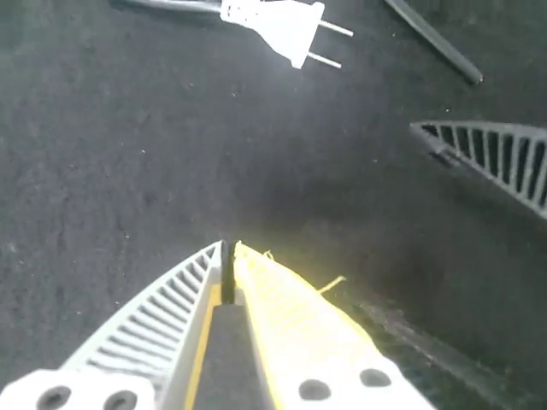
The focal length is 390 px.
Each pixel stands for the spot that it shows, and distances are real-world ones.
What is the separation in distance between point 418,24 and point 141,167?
0.423 ft

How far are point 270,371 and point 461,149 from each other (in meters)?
0.085

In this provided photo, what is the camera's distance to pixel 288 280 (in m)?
0.113

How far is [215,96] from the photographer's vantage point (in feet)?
0.539

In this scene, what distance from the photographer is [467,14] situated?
16.4 cm

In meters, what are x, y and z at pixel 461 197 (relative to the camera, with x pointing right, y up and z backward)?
(0.080, 0.000, -0.158)

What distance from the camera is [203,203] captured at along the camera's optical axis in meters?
0.161

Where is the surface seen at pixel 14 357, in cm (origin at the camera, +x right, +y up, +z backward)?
(-10.0, -6.4, -15.7)

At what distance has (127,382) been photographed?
0.070 metres

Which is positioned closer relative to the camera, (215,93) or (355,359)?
(355,359)

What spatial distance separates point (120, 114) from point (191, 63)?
37 millimetres

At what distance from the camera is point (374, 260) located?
0.157 metres

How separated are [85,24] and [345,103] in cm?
11.7

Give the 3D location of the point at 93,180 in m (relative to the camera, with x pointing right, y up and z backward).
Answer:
(-0.071, 0.008, -0.162)

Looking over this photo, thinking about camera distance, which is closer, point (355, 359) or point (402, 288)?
point (355, 359)

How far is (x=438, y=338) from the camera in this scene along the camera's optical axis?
0.503ft

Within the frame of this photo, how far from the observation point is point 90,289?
6.24 inches

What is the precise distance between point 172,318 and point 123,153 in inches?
3.67

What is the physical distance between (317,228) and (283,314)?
66mm

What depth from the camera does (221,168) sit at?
16.2 cm

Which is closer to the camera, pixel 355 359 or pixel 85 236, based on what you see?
pixel 355 359
